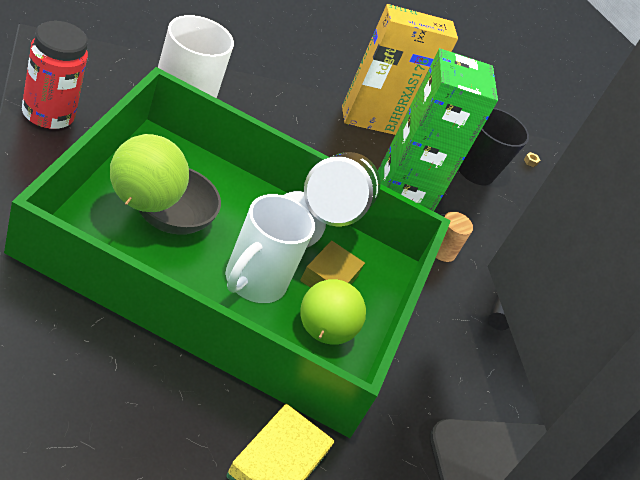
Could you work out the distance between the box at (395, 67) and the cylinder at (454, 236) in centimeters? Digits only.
25.5
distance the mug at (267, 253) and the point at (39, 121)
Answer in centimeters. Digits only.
33.4
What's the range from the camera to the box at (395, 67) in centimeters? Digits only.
126.1
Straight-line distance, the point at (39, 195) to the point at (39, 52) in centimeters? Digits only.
19.0
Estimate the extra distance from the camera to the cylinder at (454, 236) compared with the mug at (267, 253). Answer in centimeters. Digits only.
17.6
